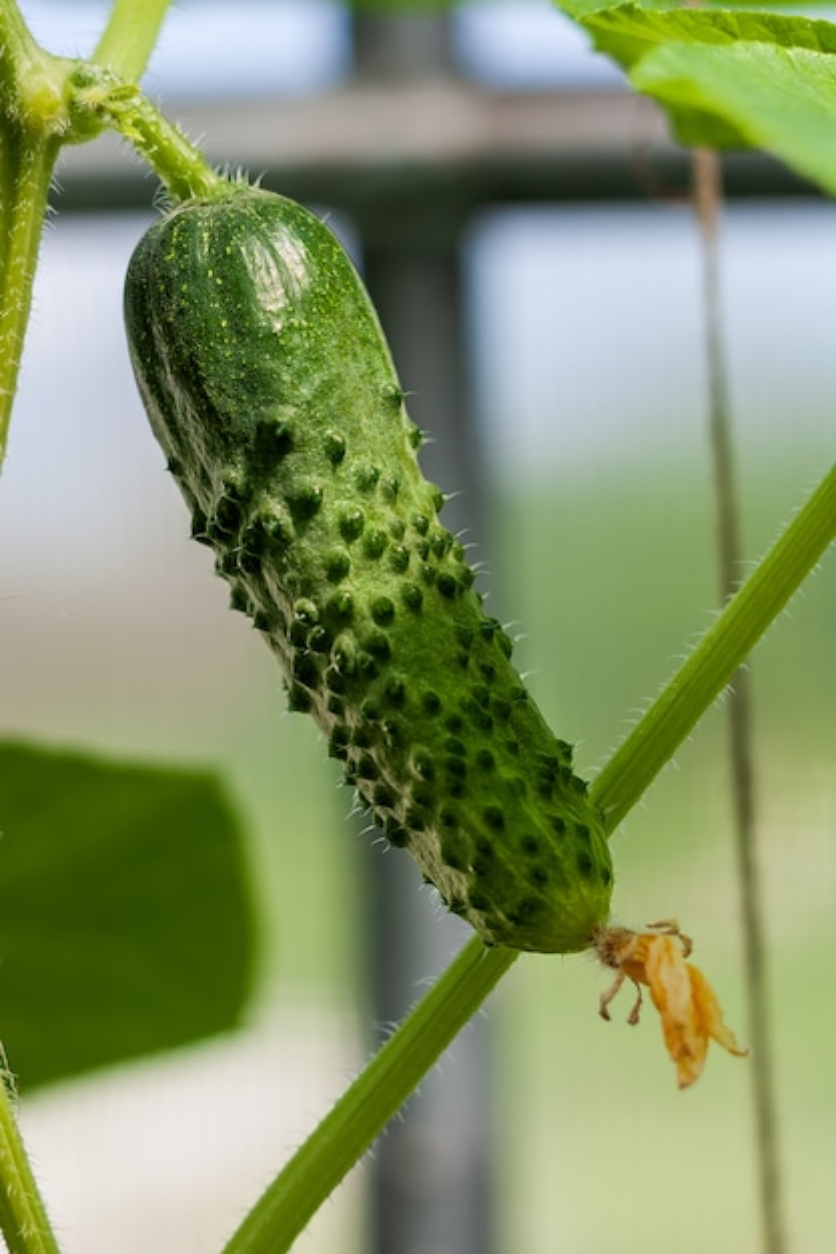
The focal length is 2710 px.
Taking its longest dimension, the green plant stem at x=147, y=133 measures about 1 inch.
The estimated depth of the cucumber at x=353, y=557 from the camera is 13 inches.
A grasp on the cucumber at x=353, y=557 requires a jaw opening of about 1 inch.
